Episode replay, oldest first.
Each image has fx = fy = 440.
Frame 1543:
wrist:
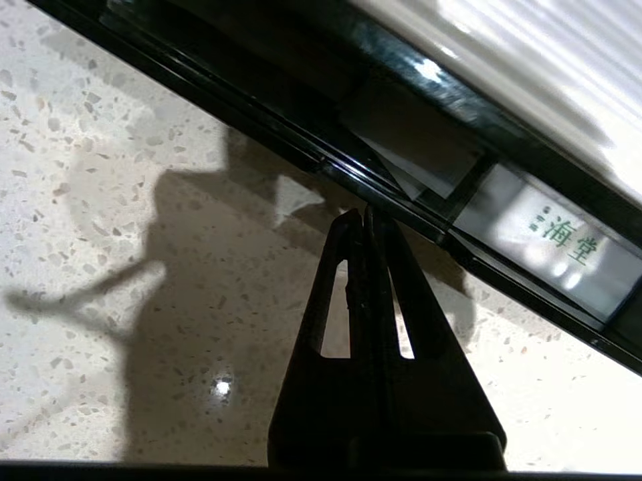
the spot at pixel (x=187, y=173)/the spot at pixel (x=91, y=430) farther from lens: The spot at pixel (x=91, y=430)
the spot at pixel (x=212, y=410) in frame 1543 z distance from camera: 18.4 cm
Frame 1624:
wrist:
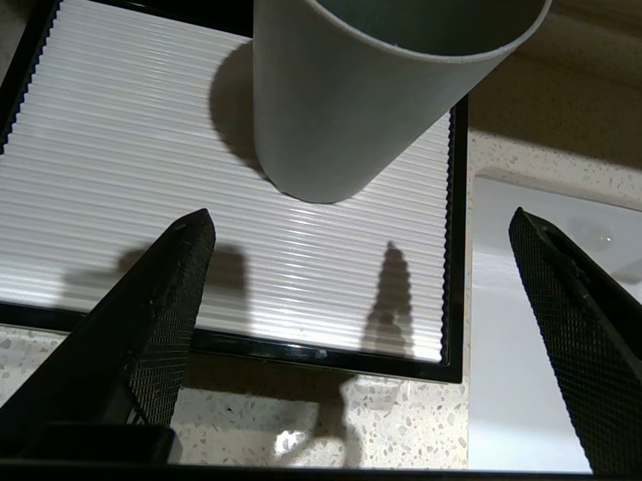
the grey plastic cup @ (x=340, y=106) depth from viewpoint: 11.4 cm
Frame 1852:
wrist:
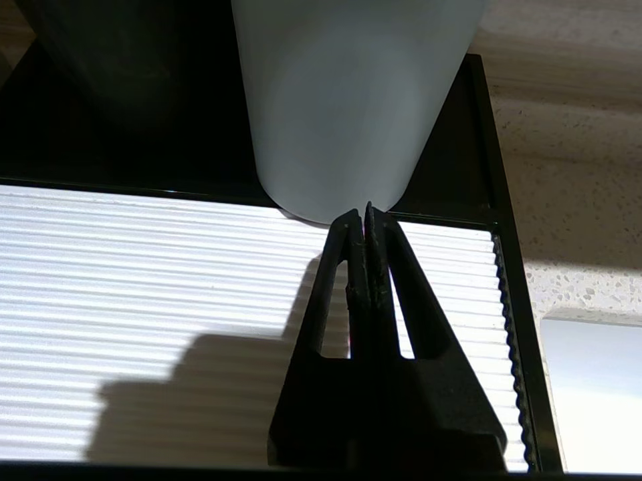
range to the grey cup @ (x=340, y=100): 10.9 cm
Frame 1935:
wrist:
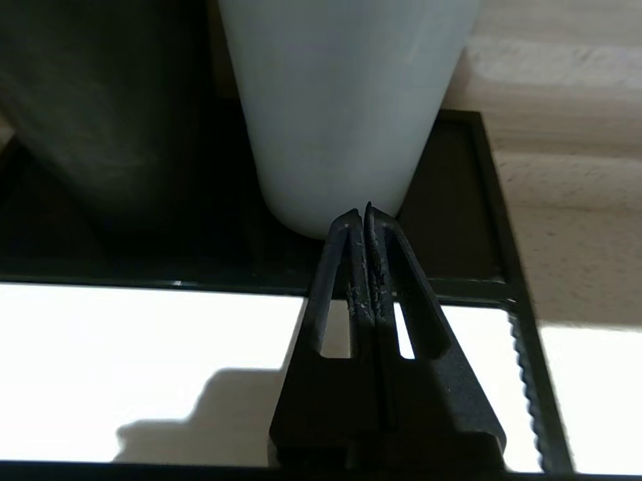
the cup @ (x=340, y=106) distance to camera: 11.1 cm
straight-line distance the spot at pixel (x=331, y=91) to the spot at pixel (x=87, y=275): 10.6 cm
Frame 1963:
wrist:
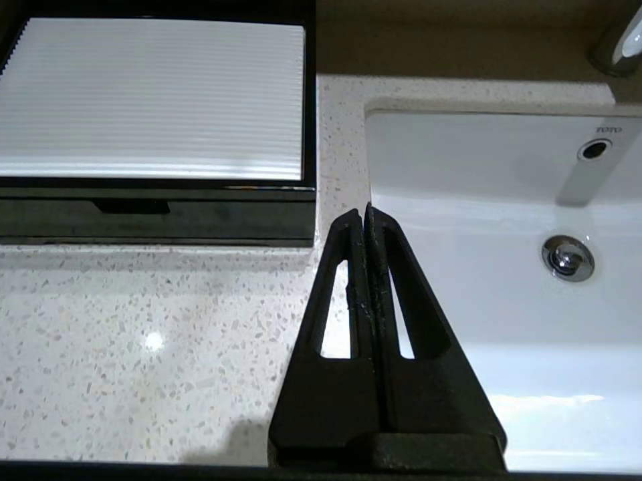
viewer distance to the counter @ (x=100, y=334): 26.5 cm
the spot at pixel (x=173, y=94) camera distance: 27.6 cm
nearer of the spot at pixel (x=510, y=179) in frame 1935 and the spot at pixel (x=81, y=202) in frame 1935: The spot at pixel (x=81, y=202) in frame 1935
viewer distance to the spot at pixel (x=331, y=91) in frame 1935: 10.7 cm
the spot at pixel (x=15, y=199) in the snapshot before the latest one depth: 17.2 cm
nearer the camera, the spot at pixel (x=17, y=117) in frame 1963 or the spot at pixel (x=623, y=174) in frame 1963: The spot at pixel (x=17, y=117) in frame 1963
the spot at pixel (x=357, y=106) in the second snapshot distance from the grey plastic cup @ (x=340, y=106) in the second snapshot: 0.5 cm
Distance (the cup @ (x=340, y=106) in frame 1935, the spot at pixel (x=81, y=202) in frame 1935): 9.6 cm
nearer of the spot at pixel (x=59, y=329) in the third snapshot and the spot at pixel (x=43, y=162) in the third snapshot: The spot at pixel (x=59, y=329) in the third snapshot
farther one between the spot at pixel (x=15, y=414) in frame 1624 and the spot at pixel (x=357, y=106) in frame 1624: The spot at pixel (x=357, y=106) in frame 1624
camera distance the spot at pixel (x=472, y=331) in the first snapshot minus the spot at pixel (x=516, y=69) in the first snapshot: 9.1 cm
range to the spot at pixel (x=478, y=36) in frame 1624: 13.2 cm
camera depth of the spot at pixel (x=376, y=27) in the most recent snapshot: 41.9 cm
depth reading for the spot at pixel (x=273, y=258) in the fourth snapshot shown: 15.8 cm
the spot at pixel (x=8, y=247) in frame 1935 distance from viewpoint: 15.9 cm
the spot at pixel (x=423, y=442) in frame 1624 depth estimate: 24.1 cm
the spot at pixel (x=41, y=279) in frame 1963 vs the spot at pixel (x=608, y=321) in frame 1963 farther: The spot at pixel (x=608, y=321) in frame 1963
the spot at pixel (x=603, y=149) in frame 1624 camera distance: 33.0 cm
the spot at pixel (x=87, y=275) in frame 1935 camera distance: 15.1 cm
